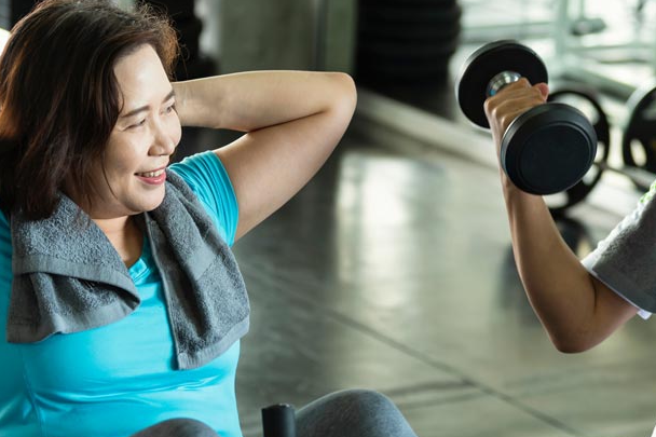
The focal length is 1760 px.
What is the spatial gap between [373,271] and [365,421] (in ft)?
7.75

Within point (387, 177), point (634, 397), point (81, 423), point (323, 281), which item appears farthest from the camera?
point (387, 177)

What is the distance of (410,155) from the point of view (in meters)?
5.19

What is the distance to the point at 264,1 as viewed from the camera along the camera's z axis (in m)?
5.63

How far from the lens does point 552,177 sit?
189cm

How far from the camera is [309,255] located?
13.9 feet

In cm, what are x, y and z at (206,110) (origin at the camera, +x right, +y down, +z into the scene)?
(-14, -13, 207)

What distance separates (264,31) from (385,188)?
103 centimetres

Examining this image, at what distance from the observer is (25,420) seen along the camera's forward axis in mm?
1854

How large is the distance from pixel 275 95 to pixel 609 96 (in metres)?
3.69

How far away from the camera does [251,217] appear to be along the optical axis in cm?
212

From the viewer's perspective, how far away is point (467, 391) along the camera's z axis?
3.43m

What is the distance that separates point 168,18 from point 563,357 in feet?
5.85

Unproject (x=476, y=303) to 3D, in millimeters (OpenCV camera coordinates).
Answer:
(333, 191, 3951)

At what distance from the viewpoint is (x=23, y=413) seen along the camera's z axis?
185cm

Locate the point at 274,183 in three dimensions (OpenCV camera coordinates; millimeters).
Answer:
(-64, -42, 2130)

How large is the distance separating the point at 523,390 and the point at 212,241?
158 cm

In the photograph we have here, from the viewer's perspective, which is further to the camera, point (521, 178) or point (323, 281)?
point (323, 281)

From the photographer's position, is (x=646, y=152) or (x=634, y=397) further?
(x=646, y=152)

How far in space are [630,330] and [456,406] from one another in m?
0.65

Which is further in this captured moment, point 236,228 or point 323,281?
point 323,281

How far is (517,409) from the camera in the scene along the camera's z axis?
334cm

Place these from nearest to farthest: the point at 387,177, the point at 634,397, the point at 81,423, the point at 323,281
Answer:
the point at 81,423
the point at 634,397
the point at 323,281
the point at 387,177
